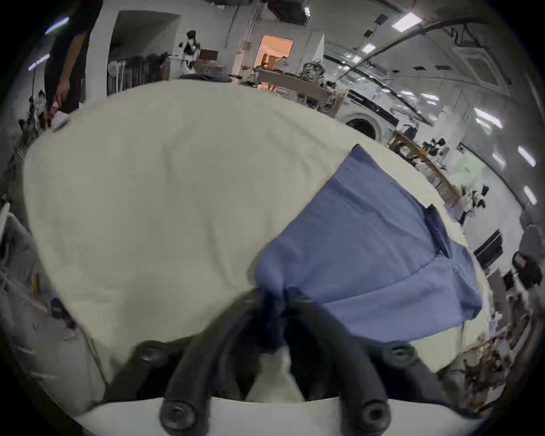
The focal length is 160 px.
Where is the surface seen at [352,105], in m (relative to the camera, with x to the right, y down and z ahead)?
(0.717, -1.018, 1.104)

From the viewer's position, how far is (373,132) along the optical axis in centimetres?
123.6

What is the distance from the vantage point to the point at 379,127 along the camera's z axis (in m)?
1.160

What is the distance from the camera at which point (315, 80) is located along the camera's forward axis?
3.906ft

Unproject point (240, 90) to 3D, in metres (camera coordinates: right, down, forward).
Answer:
(-0.147, -0.586, 0.580)

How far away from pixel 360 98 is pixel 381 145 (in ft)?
2.038

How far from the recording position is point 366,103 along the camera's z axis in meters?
1.053

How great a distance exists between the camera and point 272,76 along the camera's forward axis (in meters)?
1.134

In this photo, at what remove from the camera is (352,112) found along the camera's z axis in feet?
3.795

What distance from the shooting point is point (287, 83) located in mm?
1178

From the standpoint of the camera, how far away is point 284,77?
1105 mm

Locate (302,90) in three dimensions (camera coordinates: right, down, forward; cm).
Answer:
(28.6, -122.8, 121.4)

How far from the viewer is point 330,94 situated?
3.776ft

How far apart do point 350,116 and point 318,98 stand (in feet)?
1.215
